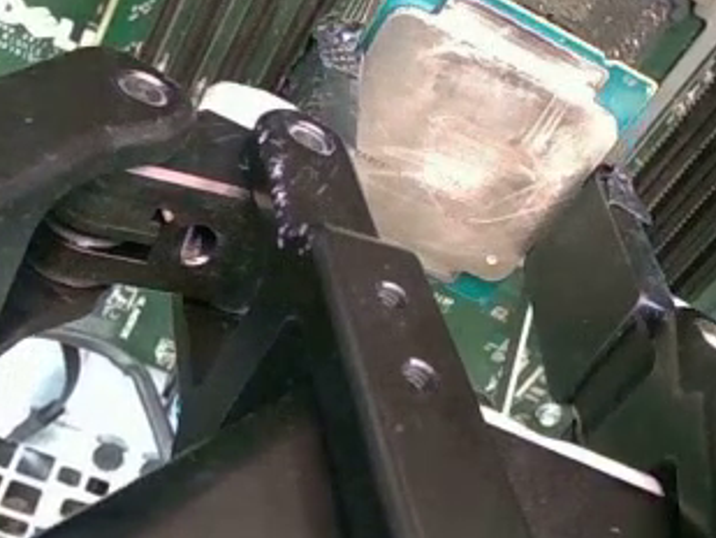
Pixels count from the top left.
[request] From where this photo was taken, how far away is pixel (453, 265)? (in centimeters)
[reply] 15.8 cm from the camera.
[request] Depth of pixel (346, 237) from the viewer? (in centimeters)
[reply] It's 9.2 cm away.
[request] the camera and pixel (158, 355) less than 50 cm apart? (yes/no)
[reply] yes
[request] How far back from the lens is pixel (5, 374)? (in centimeters)
[reply] Estimated at 30.6 cm.
[request] camera distance: pixel (476, 73) less than pixel (700, 107)? (yes/no)
[reply] yes
[request] i need the depth for pixel (103, 35)
(in centimeters)
[reply] 17.9 cm, roughly.
[request] What's the distance between pixel (700, 107) and pixel (158, 355)? (in centimeters)
[reply] 16.8 cm
